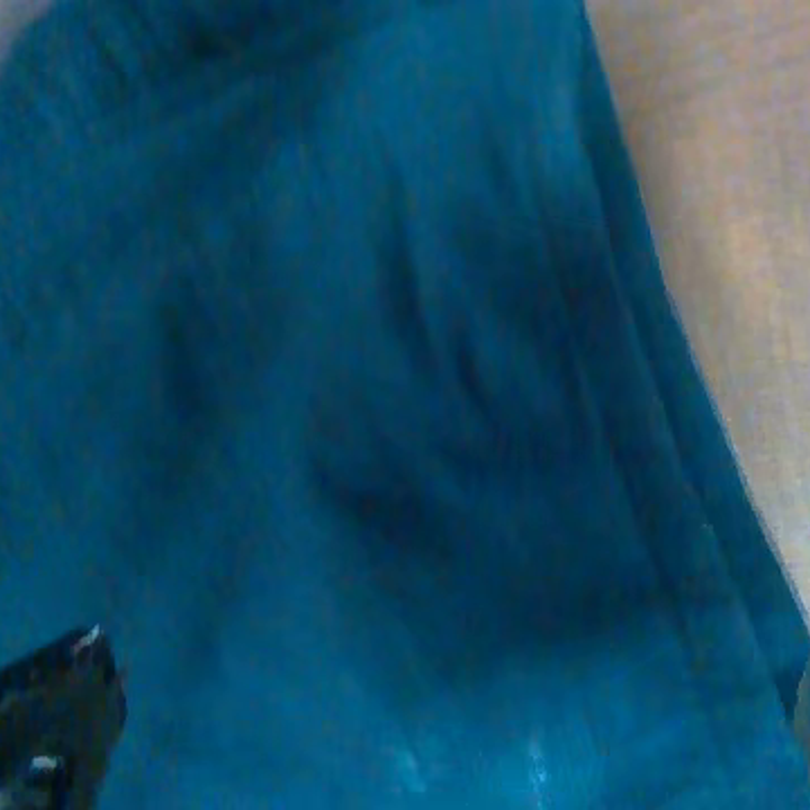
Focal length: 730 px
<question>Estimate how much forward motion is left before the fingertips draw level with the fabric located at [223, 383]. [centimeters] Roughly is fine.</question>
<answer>11</answer>
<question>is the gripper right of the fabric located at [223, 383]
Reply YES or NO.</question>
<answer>YES.</answer>
